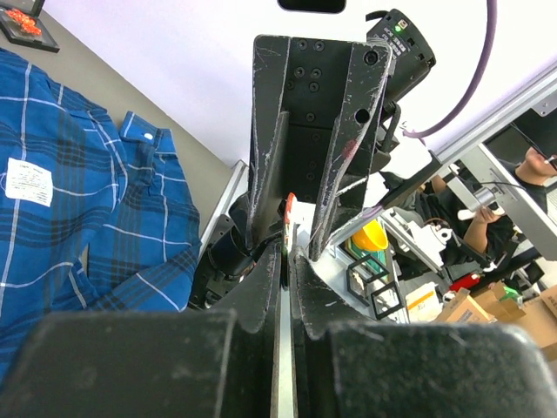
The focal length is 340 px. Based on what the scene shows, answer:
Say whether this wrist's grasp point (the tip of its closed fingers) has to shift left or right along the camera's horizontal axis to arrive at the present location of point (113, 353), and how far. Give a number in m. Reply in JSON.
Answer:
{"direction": "left", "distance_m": 0.017}

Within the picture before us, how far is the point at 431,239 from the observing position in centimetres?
149.2

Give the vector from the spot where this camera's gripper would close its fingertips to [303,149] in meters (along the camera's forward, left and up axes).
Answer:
(0.056, -0.011, 0.055)

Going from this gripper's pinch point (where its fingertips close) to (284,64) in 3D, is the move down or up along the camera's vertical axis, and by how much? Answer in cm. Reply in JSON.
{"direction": "up", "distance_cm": 10.1}

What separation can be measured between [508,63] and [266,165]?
26.59 inches

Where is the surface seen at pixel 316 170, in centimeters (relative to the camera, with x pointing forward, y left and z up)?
(20.8, -2.0, 2.4)

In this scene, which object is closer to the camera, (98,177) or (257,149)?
(257,149)

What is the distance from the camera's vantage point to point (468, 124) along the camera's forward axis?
70.3cm

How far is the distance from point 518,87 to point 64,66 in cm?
81.9

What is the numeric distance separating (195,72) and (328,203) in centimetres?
57.4

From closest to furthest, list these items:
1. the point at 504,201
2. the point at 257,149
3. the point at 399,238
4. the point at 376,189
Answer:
the point at 257,149, the point at 376,189, the point at 504,201, the point at 399,238

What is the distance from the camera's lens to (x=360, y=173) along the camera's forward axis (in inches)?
8.59

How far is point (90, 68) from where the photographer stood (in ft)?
1.932

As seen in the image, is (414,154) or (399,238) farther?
(399,238)

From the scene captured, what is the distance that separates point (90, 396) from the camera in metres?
0.030

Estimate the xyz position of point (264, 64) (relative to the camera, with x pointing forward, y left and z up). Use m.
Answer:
(0.194, 0.011, 0.083)

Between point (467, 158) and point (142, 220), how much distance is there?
0.822 meters

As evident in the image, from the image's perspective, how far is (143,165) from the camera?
0.510m

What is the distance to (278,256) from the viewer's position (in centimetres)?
12.9

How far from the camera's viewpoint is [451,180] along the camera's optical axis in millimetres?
889

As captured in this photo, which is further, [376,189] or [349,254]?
[349,254]

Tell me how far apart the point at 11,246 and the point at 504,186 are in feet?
3.233

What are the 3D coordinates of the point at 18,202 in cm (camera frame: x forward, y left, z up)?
(34.7, 27.3, 0.7)

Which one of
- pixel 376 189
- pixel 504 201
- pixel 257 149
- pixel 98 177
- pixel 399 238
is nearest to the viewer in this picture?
pixel 257 149

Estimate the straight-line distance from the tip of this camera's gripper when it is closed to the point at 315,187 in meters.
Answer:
0.073

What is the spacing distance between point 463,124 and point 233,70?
480 millimetres

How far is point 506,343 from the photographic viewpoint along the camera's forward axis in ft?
0.105
